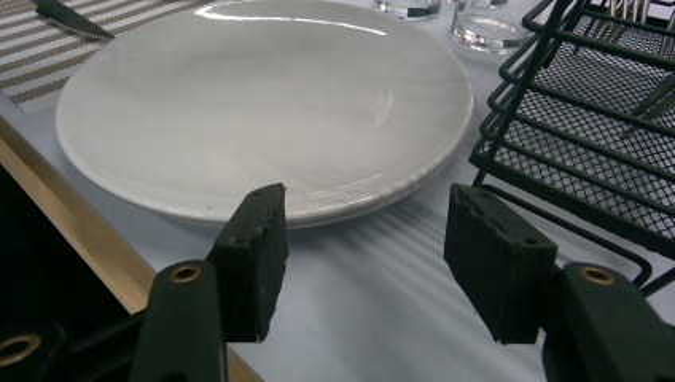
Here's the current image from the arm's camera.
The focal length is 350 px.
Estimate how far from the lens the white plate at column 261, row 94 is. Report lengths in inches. ~7.9 inches.
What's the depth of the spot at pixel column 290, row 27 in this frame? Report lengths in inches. ~9.6 inches.
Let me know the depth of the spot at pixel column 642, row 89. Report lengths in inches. ~8.2 inches.
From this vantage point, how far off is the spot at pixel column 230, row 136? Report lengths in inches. ~6.9 inches.
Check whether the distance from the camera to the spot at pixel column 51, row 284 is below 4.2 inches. Nope.
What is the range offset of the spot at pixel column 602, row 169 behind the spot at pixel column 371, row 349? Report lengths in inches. ~1.9 inches.
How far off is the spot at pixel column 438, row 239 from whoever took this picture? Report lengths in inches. ~5.5 inches.
